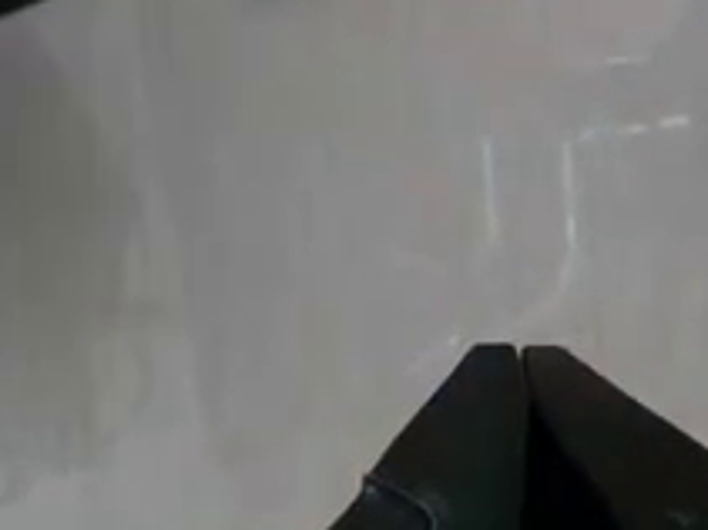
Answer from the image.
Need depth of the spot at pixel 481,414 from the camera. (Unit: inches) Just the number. 3.4
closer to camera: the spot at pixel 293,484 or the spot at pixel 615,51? spot at pixel 293,484
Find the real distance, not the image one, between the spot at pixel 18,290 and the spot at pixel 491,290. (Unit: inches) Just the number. 4.7
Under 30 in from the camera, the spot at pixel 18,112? yes
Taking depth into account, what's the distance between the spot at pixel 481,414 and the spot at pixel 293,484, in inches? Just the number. 6.8
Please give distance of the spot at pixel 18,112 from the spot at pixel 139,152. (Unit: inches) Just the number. 1.4
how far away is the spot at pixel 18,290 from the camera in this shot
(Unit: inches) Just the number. 10.7
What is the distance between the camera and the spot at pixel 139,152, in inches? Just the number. 11.7
